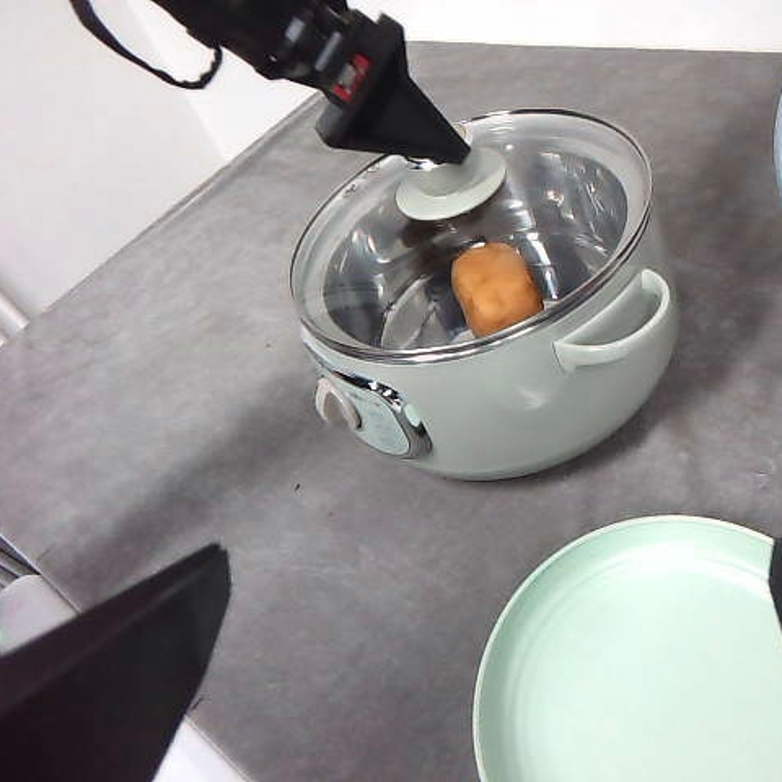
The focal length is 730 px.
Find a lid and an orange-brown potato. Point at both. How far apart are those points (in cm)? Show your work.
Lid: at (372, 289), depth ≈ 53.0 cm
Orange-brown potato: at (494, 289), depth ≈ 48.4 cm
Gap across the image ≈ 8.8 cm
Depth gap = 53.0 - 48.4 = 4.6 cm
Distance = √(gap across the image² + depth gap²) = √(8.8² + 4.6²) = 9.9 cm
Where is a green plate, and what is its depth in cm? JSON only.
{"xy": [636, 660], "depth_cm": 38.9}
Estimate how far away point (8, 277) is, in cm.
141.2
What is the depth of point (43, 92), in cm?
133.4
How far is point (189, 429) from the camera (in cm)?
62.8
